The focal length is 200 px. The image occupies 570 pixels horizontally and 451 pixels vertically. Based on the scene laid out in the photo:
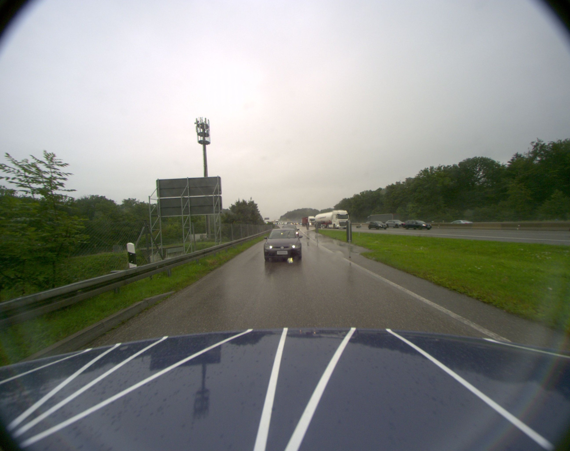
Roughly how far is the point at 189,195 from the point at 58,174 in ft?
36.6

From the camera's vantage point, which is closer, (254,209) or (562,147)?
(254,209)

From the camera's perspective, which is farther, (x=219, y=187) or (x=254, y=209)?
(x=254, y=209)

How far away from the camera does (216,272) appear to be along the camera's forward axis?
799 centimetres

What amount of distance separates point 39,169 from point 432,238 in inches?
749

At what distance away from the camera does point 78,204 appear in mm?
59538

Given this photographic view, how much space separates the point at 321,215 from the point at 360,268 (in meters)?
43.6

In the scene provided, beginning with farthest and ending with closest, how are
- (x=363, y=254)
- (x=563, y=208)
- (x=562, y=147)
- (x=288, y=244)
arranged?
(x=562, y=147)
(x=563, y=208)
(x=363, y=254)
(x=288, y=244)

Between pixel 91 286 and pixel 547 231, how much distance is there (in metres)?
37.0

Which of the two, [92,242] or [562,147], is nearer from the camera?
[92,242]

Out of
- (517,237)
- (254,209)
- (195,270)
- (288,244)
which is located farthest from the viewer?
(254,209)

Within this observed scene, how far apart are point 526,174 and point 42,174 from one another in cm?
10704

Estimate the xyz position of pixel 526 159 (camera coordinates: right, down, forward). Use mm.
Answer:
(81411, -22887, 67694)

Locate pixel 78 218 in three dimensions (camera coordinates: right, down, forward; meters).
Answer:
(-63.10, -2.80, 60.91)

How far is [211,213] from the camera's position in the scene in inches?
545

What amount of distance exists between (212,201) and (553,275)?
601 inches

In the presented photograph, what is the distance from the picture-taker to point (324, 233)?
28272 millimetres

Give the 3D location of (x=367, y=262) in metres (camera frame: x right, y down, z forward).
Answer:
(3.40, 1.47, 8.42)

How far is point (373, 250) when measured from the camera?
11.5m

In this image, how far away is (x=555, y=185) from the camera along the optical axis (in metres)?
65.0

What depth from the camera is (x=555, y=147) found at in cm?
6317

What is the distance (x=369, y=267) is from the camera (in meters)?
7.59

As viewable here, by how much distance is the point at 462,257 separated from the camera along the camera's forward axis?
8.35m
